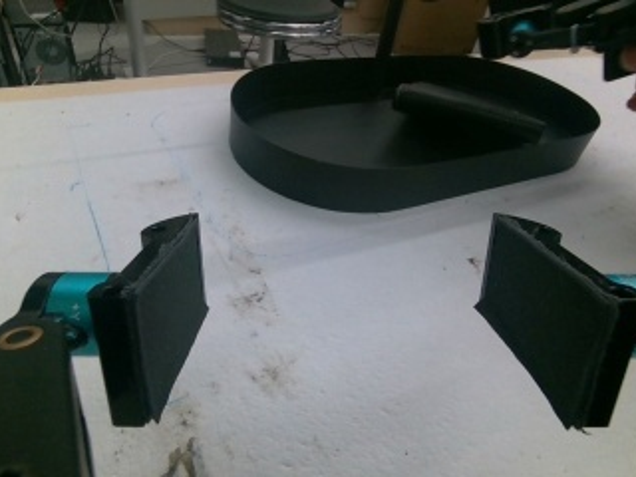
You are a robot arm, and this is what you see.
**Depth ordering question: the pouch at (470,110) in front of the tray at (362,179) relative to the camera? Write 1 for yes and 0 for no.**
0

**whats closer to the camera point (273,376) or point (625,291)**
It looks like point (625,291) is nearer.

**Tell me by how much point (485,340) is farther from the camera than point (396,426). In cm, please. A rough figure will do.**
Approximately 4 cm.

**Check if point (324,108) is closer to camera than point (245,448). Write 1 for yes and 0 for no.**
0

**Check whether the distance from the camera to point (545,183) is below 74 cm. Write 1 for yes and 0 for no.**
1

